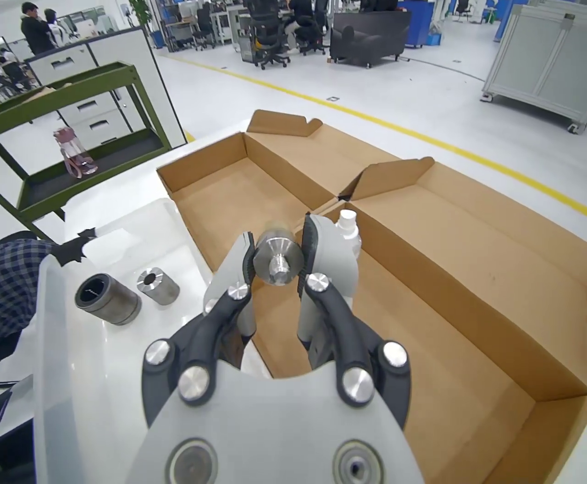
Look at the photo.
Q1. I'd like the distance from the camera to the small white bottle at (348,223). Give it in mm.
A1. About 221 mm from the camera.

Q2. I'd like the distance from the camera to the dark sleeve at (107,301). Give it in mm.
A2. About 281 mm from the camera.

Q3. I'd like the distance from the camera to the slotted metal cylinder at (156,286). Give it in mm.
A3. About 298 mm from the camera.

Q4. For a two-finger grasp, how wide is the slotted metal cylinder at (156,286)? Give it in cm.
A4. 4 cm, roughly.

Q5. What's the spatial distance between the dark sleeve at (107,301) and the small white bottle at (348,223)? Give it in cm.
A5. I get 32 cm.

